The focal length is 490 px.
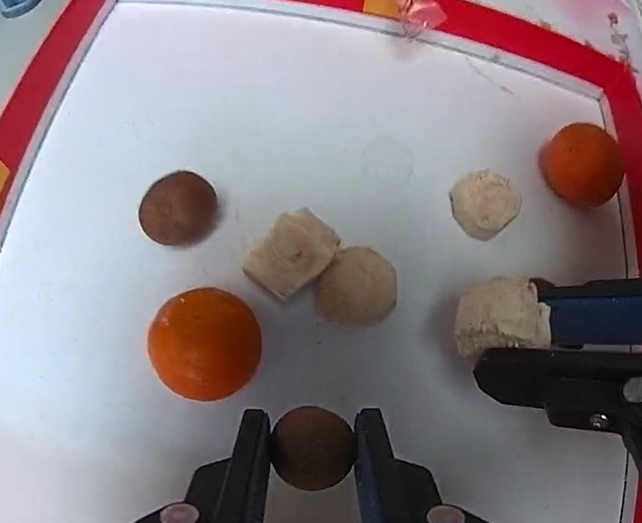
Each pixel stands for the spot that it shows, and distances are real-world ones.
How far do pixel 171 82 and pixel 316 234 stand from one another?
0.343ft

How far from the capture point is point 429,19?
188 mm

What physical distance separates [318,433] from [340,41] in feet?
0.565

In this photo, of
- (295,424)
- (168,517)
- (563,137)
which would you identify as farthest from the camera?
(563,137)

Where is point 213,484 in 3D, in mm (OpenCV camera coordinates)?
(-21, 44, 87)

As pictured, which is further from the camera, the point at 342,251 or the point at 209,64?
the point at 209,64

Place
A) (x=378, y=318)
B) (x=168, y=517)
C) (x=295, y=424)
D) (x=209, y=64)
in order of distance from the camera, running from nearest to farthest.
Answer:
(x=168, y=517), (x=295, y=424), (x=378, y=318), (x=209, y=64)

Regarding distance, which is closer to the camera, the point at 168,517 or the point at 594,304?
the point at 168,517

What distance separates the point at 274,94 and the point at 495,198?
96 mm

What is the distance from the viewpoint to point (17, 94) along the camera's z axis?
0.155 m

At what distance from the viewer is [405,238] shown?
173 mm

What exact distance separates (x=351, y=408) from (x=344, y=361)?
16 millimetres

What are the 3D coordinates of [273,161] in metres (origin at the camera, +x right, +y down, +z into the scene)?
(-0.018, -0.037, 0.180)

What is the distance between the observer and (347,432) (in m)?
0.112

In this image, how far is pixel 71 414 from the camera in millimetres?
141

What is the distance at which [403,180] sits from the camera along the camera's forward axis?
7.19 inches

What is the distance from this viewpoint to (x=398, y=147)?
7.42 inches

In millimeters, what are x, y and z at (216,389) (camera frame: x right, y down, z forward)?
(-29, 35, 128)

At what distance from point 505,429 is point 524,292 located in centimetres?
5.6

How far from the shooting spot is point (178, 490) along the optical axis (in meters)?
0.136

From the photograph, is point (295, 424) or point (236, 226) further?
point (236, 226)

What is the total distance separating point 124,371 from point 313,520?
3.04 inches

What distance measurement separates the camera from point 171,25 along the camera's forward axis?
202 millimetres
